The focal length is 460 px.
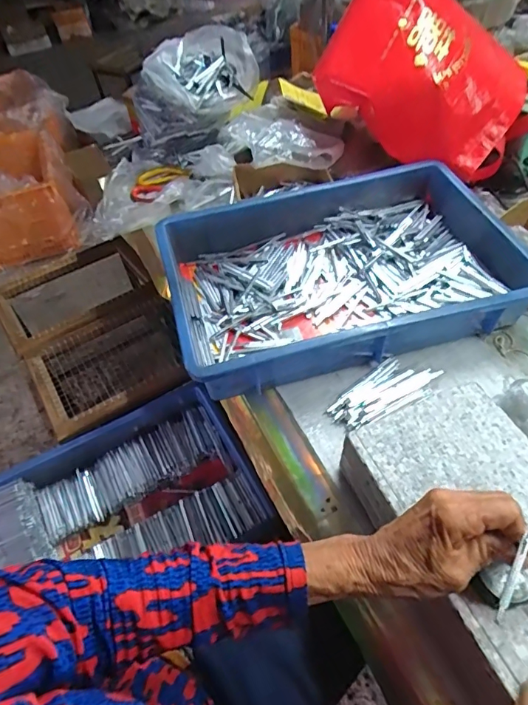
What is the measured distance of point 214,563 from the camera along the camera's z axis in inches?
12.38

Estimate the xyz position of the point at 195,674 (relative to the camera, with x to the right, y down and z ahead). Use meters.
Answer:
(-0.058, 0.272, 0.386)

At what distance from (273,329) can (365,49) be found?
445 millimetres

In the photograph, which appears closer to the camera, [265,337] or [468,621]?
[468,621]

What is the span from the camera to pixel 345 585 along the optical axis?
0.307m

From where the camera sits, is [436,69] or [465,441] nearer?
[465,441]

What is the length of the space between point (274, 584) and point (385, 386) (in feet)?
0.919

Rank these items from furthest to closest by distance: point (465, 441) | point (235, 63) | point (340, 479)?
point (235, 63)
point (340, 479)
point (465, 441)

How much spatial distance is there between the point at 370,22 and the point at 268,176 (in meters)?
0.256

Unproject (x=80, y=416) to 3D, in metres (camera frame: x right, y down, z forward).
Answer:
(-0.337, 0.117, 0.843)

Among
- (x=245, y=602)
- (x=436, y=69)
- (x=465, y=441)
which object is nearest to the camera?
(x=245, y=602)

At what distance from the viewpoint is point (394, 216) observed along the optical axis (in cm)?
69.8

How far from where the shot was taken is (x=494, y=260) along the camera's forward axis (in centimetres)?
59.7

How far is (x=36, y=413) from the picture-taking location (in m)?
1.261

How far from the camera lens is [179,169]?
0.918m

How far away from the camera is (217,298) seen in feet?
2.106

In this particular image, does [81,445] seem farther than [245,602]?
Yes

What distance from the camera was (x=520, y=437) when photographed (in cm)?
40.2

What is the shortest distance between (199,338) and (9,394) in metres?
0.983

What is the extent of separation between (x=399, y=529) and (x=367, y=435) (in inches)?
4.45

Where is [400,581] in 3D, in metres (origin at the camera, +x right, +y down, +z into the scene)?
(0.088, 0.148, 0.295)

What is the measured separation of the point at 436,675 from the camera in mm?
528

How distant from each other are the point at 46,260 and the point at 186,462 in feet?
4.602
